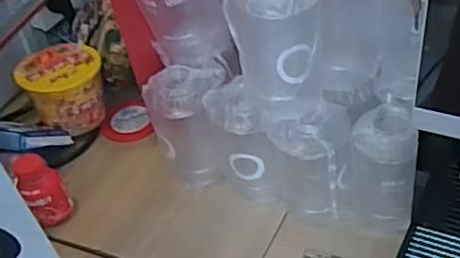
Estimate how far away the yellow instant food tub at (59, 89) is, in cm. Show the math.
Edges: (70, 43), (70, 135)
True size ≈ 15.3 cm
Size in pixels = 135 - 43 = 92 px
Focal length ≈ 600 px
Depth = focal length · true size / size in pixels = 600 · 15.3 / 92 = 99.8 cm
